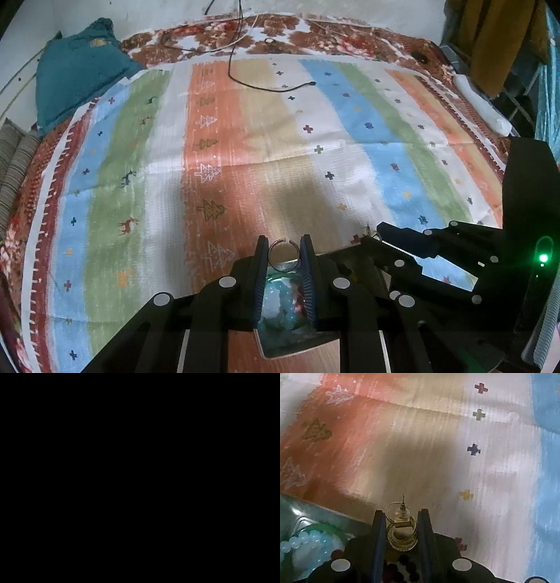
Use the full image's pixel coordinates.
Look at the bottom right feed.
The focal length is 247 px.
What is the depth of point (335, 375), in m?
0.35
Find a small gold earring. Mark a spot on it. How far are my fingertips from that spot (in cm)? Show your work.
Where the fingertips would meet: at (407, 528), depth ≈ 12.9 cm
Small gold earring: at (401, 529), depth ≈ 11.8 cm
Ahead = object depth - fingertip depth = 11.8 - 12.9 = -1.1 cm
Right of the fingertips ≈ -0.3 cm
Down from the fingertips ≈ -0.3 cm
Total distance = sqrt(ahead^2 + right^2 + down^2) = sqrt((-1.1)^2 + (-0.3)^2 + (-0.3)^2) = 1.2 cm
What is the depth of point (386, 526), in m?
0.12
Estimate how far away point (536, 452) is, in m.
0.27
